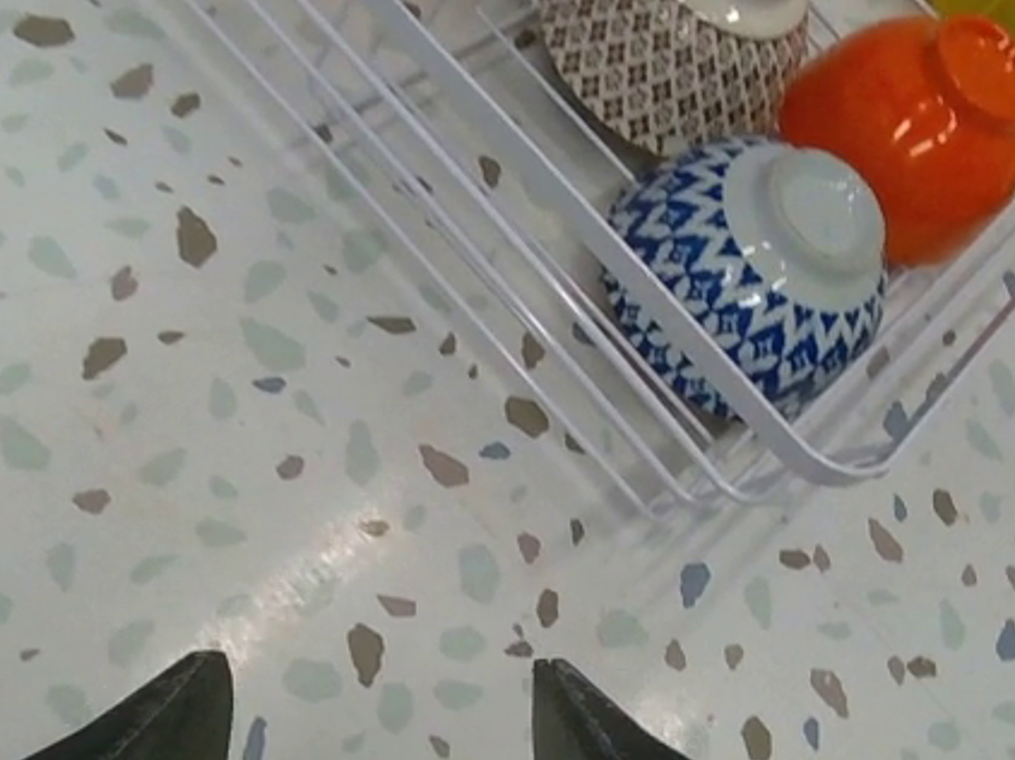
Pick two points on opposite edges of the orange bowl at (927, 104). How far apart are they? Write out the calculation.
Real size ~ 9.6 cm
Edge pixels: (854, 35), (1002, 209)
Apparent size = sqrt((1002 - 854)**2 + (209 - 35)**2) = 228 px
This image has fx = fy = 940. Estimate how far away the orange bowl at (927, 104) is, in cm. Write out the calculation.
Depth = focal length * real size / apparent size = 940 * 9.6 / 228 = 39.6 cm
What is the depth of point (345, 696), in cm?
30.4
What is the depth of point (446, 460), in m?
0.34
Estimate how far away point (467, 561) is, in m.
0.33
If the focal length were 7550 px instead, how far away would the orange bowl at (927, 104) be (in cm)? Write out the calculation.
Depth = focal length * real size / apparent size = 7550 * 9.6 / 228 = 317.9 cm
